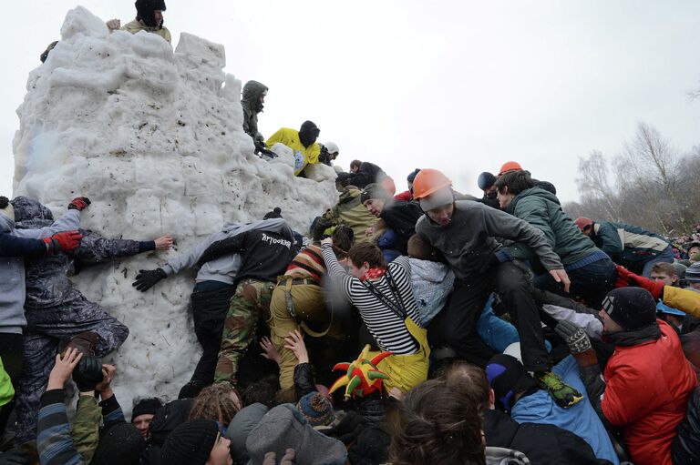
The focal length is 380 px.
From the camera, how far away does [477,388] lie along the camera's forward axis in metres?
2.27

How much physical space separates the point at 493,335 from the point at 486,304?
12.2 inches

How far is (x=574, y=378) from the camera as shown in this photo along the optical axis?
286 cm

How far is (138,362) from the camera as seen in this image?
3.59 m

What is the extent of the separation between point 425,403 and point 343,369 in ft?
7.86

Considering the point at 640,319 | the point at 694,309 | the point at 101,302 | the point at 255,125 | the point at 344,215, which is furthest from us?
the point at 255,125

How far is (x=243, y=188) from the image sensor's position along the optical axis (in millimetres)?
5098

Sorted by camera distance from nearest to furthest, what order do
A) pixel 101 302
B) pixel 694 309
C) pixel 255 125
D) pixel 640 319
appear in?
1. pixel 640 319
2. pixel 694 309
3. pixel 101 302
4. pixel 255 125

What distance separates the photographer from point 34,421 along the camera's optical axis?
3041mm

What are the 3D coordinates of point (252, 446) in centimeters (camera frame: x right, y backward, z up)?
(-56, -215, -123)

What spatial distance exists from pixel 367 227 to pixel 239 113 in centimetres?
249

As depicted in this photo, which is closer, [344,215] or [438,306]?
[438,306]

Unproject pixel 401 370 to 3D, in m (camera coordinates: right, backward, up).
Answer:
(0.46, -3.35, -1.23)

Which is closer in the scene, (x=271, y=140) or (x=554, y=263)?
(x=554, y=263)

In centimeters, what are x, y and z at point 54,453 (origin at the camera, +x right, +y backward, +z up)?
(-185, -235, -139)

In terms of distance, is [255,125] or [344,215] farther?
[255,125]

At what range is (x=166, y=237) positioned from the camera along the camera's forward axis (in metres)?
4.03

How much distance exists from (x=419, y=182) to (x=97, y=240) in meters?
3.19

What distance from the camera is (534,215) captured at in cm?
378

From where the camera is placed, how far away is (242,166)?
5.08m

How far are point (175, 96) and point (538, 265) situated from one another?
464 cm

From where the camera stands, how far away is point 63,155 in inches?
159

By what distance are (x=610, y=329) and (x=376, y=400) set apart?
191 cm
